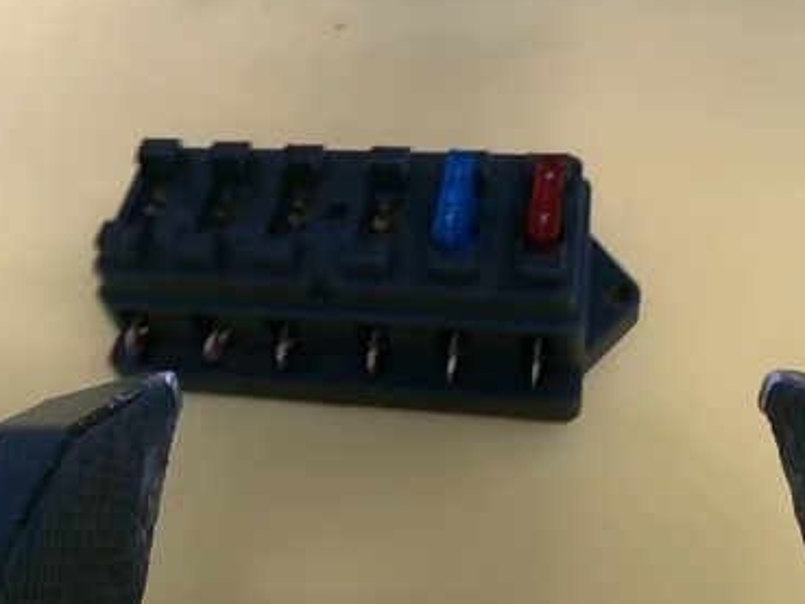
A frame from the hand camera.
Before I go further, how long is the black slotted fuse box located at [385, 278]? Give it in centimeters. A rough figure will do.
It measures roughly 10 cm.
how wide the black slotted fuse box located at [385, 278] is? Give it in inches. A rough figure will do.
About 2 in.
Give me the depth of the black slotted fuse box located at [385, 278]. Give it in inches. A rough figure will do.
The camera is 6 in from the black slotted fuse box located at [385, 278].
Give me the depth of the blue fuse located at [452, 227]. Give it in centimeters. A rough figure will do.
Maybe 15 cm.
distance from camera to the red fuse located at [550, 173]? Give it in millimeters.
The red fuse located at [550, 173] sits about 153 mm away.
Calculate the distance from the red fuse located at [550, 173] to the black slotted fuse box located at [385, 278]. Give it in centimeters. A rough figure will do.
I get 4 cm.
